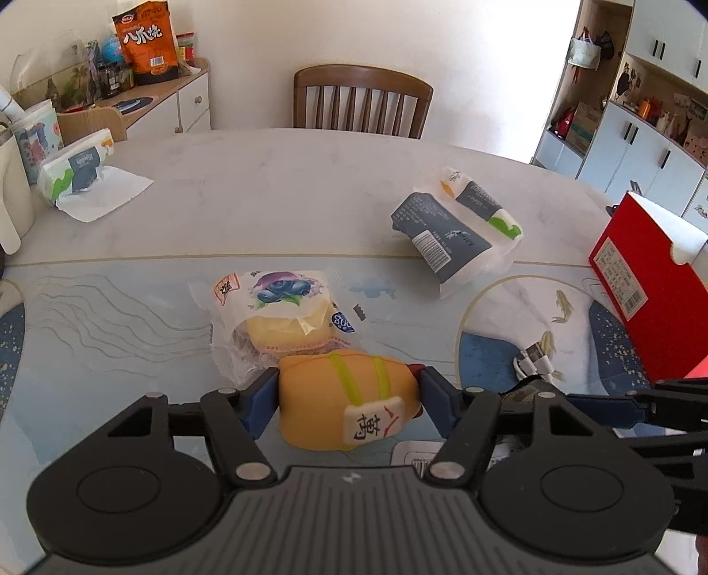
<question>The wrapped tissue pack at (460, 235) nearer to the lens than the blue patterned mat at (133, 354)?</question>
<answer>no</answer>
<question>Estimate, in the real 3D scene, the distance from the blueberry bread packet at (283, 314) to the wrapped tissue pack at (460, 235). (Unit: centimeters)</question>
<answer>14.4cm</answer>
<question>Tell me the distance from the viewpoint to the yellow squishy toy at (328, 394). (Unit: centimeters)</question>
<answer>12.9cm</answer>
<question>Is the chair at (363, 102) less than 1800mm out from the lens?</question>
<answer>yes</answer>
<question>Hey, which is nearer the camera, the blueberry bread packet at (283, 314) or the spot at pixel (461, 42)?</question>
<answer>the blueberry bread packet at (283, 314)</answer>
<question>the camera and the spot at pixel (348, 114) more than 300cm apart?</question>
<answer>no</answer>
